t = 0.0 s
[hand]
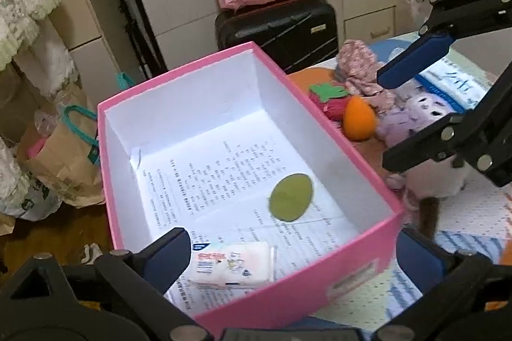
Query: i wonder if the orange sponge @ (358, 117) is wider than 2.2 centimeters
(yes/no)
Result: yes
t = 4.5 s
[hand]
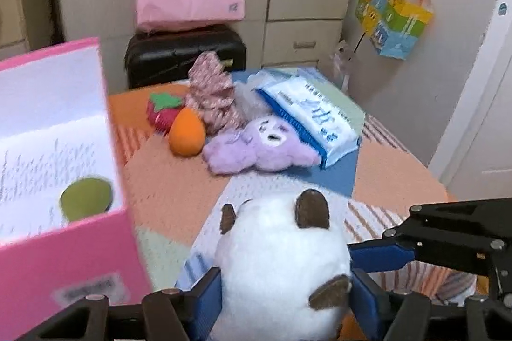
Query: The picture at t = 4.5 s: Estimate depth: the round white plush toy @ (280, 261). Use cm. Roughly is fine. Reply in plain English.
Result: About 13 centimeters from the camera.
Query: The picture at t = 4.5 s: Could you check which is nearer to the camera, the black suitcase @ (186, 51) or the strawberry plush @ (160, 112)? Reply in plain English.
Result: The strawberry plush, it seems.
